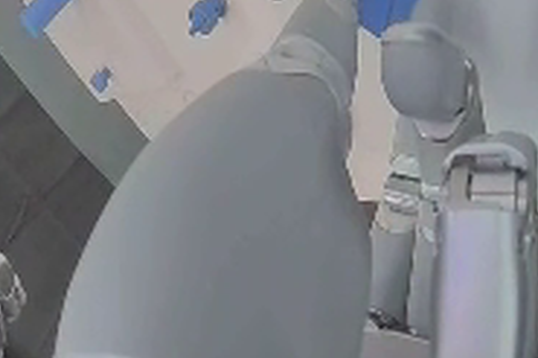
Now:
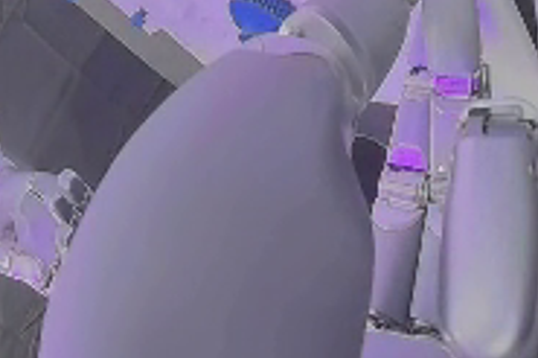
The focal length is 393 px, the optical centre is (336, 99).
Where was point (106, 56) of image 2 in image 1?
[17, 125]
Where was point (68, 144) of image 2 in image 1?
out of view
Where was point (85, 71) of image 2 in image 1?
out of view
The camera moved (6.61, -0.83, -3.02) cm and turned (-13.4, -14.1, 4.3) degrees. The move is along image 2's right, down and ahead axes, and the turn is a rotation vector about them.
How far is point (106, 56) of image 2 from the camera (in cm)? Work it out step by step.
In image 1: (17, 125)
Lens distortion: too large to triangulate
Depth by eye ≈ 104.2 cm
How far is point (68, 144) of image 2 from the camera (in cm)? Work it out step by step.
In image 1: out of view, so can't triangulate
Depth by eye ≈ 96.8 cm
